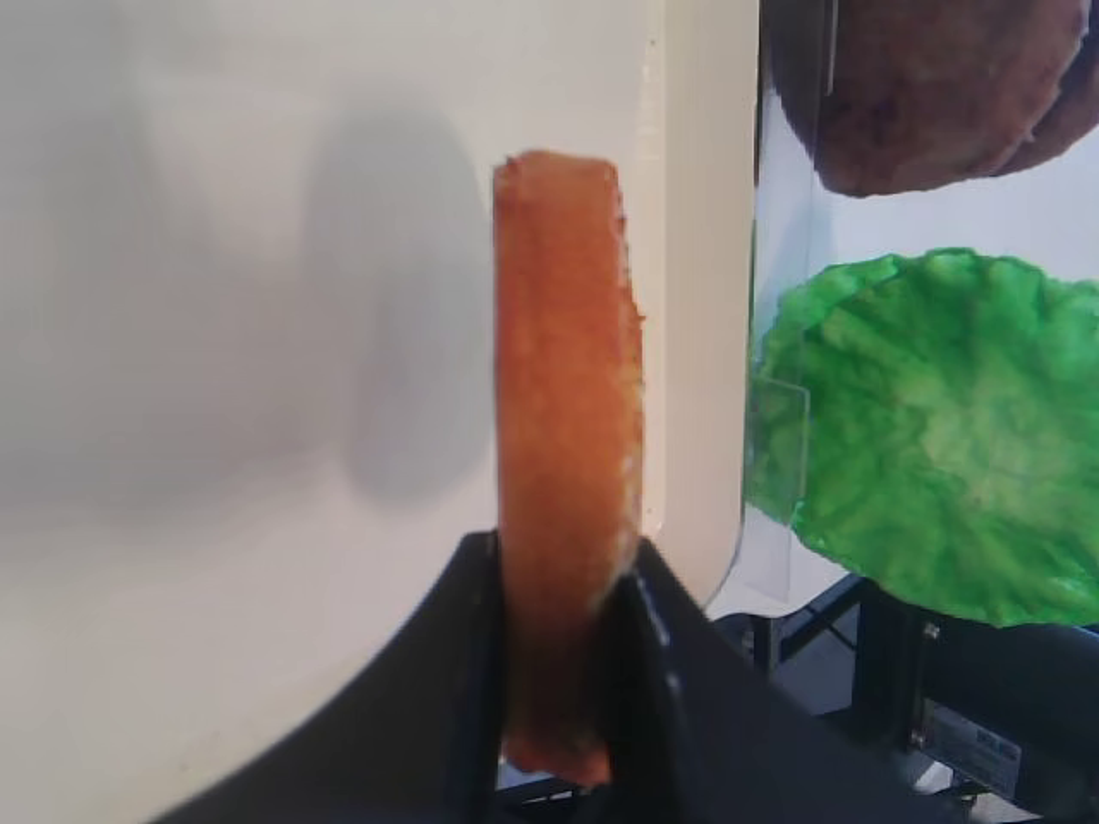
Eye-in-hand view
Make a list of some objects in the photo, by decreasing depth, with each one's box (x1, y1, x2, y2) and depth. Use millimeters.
- green toy lettuce: [747, 249, 1099, 625]; 261 mm
- brown toy patty: [769, 0, 1090, 196]; 201 mm
- white tray: [0, 0, 757, 824]; 177 mm

